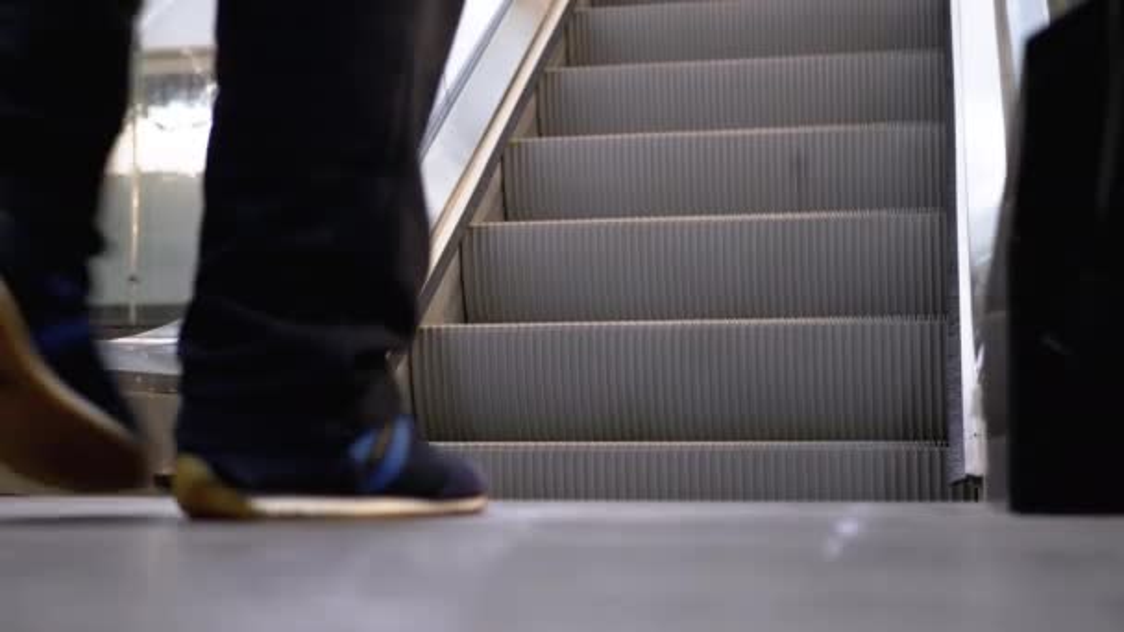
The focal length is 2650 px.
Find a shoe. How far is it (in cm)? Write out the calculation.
Pixel: (335, 483)
Opposite edges: (172, 486), (479, 475)
Size in the image = √((479 − 172)² + (486 − 475)²) = 307 px
Actual size ≈ 27.3 cm
Depth = focal length × actual size / size in the image = 2650 × 27.3 / 307 = 235.7 cm
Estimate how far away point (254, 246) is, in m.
2.276
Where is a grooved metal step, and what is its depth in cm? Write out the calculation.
Pixel: (683, 381)
Opposite edges: (416, 381), (941, 377)
Size in the image = √((941 − 416)² + (381 − 377)²) = 525 px
Actual size ≈ 97.3 cm
Depth = focal length × actual size / size in the image = 2650 × 97.3 / 525 = 491.1 cm
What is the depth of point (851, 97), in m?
6.216
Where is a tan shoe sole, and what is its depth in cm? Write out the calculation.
Pixel: (239, 505)
Opposite edges: (172, 490), (483, 509)
Size in the image = √((483 − 172)² + (509 − 490)²) = 312 px
Actual size ≈ 27.4 cm
Depth = focal length × actual size / size in the image = 2650 × 27.4 / 312 = 232.7 cm
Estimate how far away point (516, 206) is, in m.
5.981
